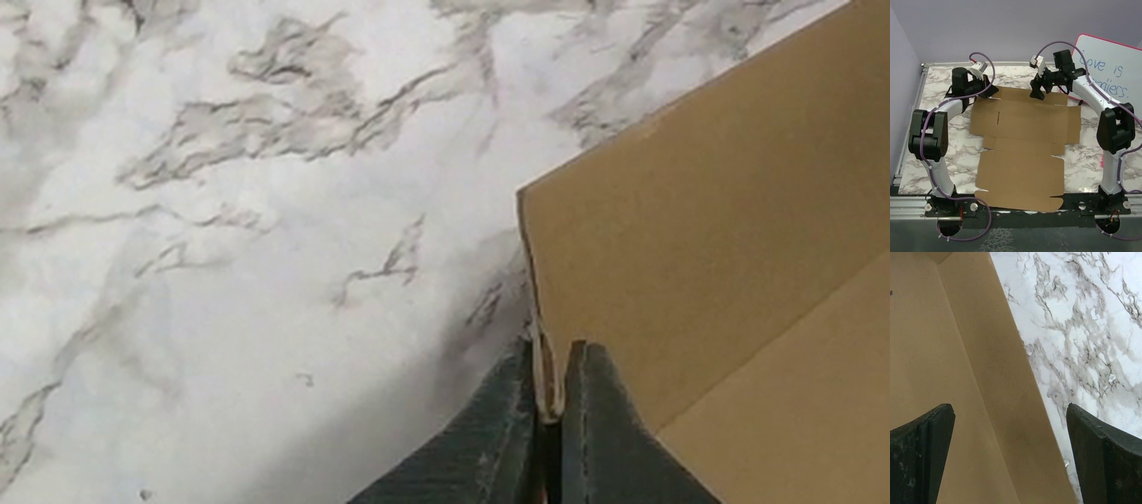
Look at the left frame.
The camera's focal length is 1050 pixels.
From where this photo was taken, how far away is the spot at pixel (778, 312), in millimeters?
199mm
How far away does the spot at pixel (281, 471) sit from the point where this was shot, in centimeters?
26cm
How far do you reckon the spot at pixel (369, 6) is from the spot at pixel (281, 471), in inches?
5in
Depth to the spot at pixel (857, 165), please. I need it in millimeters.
207mm
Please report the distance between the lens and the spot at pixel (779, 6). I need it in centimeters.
34cm
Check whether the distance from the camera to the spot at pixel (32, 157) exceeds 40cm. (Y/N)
N
